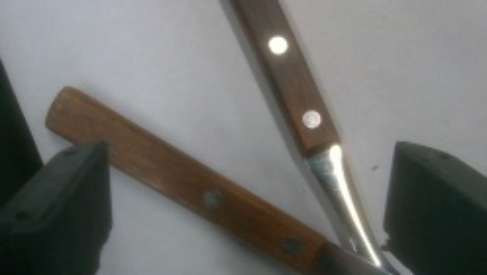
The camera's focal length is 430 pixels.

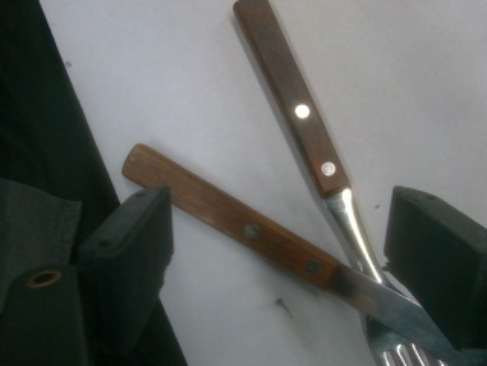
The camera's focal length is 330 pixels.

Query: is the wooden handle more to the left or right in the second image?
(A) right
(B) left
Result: (B)
